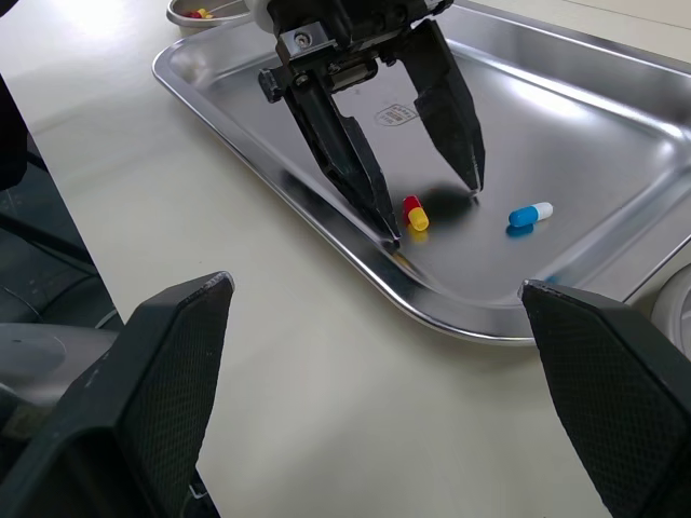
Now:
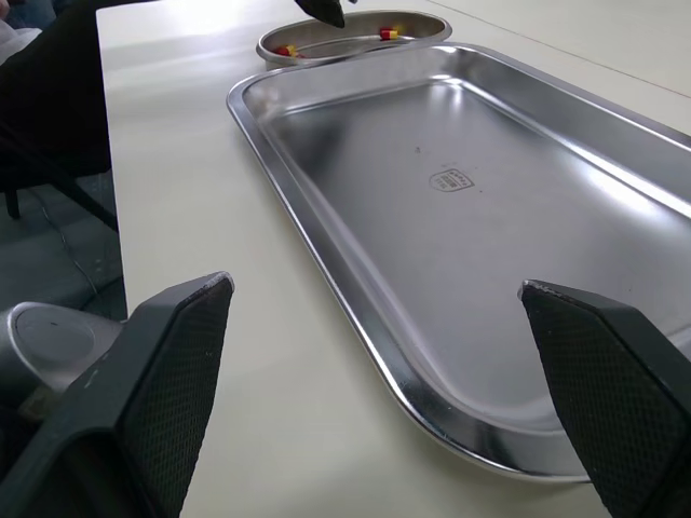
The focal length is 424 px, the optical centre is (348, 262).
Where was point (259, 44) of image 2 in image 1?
[169, 10]
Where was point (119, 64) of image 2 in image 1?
[13, 53]
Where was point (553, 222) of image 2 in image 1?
[497, 136]
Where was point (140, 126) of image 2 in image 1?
[63, 116]
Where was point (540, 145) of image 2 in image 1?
[471, 69]
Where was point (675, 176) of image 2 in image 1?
[594, 76]
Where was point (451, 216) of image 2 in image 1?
[405, 147]
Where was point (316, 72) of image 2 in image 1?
[239, 32]
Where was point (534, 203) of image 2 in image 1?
hidden
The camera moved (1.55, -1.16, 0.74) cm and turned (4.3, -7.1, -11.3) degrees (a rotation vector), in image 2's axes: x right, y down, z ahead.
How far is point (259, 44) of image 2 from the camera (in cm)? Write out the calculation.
Same point in image 1: (169, 10)
Lens distortion: small
With the camera's turn undone = (169, 10) rotated by (-4.3, 7.1, 11.3) degrees = (279, 36)
Shift in x = 279 - 259 = 20 px
Pixels from centre = 279 - 348 = -69 px
Depth = (focal length × move right - pixels from centre × move ahead) / shift = (424 × 1.55 - (-69) × 0.74) / 20 = (657.2 - (-51.06)) / 20 = 708.26 / 20 = 35.4 cm
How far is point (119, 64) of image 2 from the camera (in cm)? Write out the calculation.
Same point in image 1: (13, 53)
Lens distortion: small
With the camera's turn undone = (13, 53) rotated by (-4.3, 7.1, 11.3) degrees = (138, 56)
Shift in x = 138 - 119 = 19 px
Pixels from centre = 138 - 348 = -210 px
Depth = (focal length × move right - pixels from centre × move ahead) / shift = (424 × 1.55 - (-210) × 0.74) / 19 = (657.2 - (-155.4)) / 19 = 812.6 / 19 = 42.8 cm
